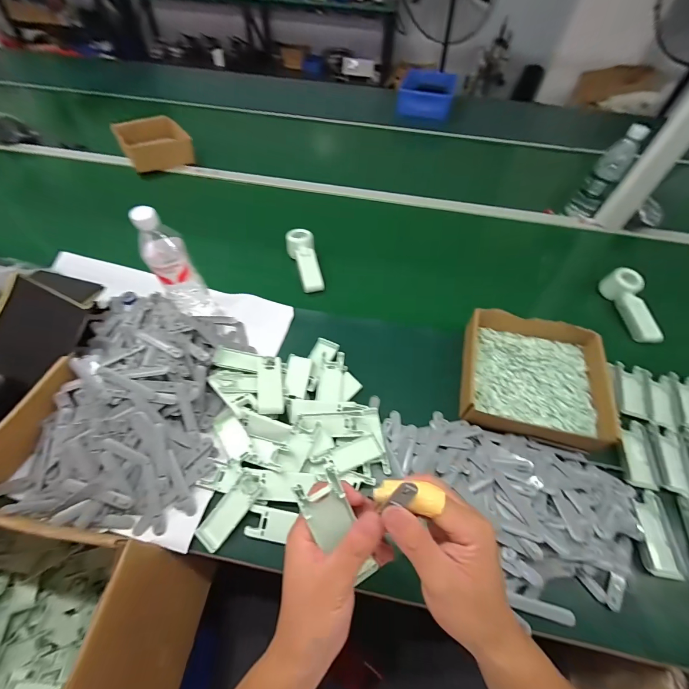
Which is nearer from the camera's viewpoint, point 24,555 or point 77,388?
point 77,388

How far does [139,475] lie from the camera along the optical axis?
18.33 inches

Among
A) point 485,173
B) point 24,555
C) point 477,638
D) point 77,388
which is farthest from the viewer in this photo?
point 485,173

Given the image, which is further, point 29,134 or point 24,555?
point 29,134

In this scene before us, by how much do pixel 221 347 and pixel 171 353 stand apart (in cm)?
8.0

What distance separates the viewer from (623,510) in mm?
440

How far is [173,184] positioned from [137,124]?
0.193m

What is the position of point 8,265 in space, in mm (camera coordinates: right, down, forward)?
(-686, -161, 668)

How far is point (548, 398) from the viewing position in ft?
1.821

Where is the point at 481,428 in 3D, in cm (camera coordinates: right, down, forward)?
(21.6, 13.2, 51.6)

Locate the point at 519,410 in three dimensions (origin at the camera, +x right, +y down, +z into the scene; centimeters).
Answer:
(29.3, 11.0, 54.7)

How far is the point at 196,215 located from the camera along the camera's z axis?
47.80 inches

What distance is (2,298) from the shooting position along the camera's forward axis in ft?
1.792

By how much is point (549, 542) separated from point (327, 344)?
426 mm

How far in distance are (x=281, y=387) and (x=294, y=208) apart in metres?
0.992

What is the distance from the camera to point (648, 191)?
32.27 inches

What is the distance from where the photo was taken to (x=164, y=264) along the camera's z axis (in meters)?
0.540

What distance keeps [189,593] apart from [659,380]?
87.1 cm

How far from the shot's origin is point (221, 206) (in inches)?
48.32

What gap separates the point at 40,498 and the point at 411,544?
518 millimetres

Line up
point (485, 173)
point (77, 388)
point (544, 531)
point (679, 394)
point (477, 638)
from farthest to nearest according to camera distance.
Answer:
point (485, 173), point (679, 394), point (77, 388), point (544, 531), point (477, 638)

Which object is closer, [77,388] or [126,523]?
[126,523]

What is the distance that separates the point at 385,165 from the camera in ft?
5.966
